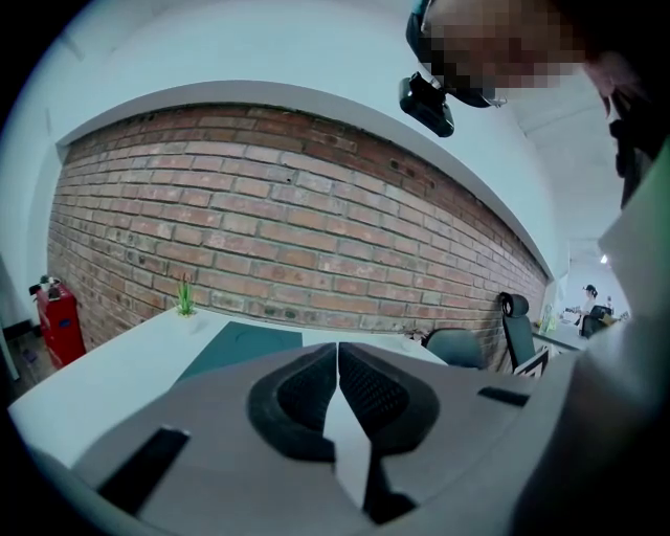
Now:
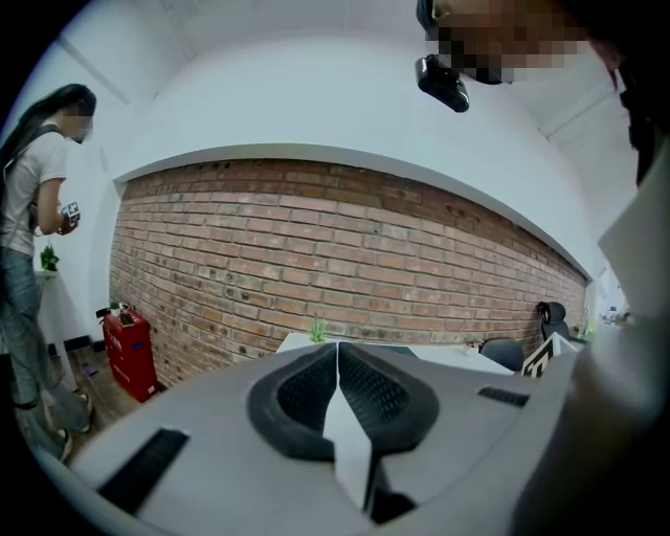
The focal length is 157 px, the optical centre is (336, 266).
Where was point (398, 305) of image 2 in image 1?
[313, 276]
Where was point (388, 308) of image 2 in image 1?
[300, 280]
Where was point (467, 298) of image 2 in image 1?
[411, 277]
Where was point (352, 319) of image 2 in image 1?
[251, 292]
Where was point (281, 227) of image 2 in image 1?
[180, 177]
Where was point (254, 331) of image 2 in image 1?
[151, 302]
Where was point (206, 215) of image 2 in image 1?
[122, 171]
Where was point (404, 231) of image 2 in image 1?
[328, 183]
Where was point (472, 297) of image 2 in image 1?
[418, 276]
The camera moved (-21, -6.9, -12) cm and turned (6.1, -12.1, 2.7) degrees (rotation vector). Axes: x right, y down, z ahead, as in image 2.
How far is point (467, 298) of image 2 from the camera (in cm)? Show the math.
In image 1: (411, 277)
Lens distortion: too large to triangulate
Estimated depth ≈ 59.1 cm
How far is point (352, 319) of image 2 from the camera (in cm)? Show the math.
In image 1: (251, 292)
Lens distortion: too large to triangulate
Estimated depth ≈ 57.6 cm
